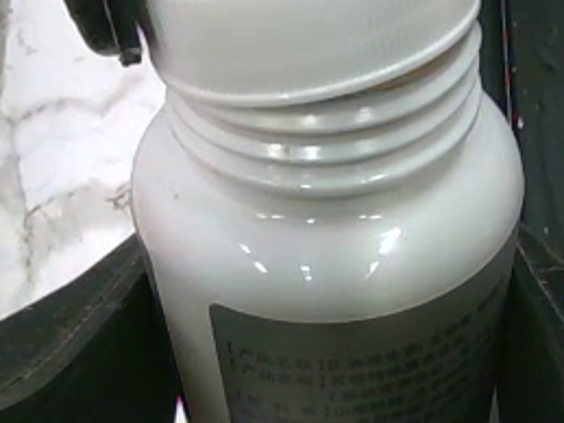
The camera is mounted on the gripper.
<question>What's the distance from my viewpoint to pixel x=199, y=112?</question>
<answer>about 3.5 inches</answer>
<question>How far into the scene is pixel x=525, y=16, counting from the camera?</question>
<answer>about 14.7 inches</answer>
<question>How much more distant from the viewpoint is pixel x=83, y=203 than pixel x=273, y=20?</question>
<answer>about 10.8 inches</answer>
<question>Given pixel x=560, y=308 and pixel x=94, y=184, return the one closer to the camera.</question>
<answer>pixel x=560, y=308</answer>
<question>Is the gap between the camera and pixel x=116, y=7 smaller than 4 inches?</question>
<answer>yes</answer>
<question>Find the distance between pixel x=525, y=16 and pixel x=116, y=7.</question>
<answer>about 12.8 inches</answer>
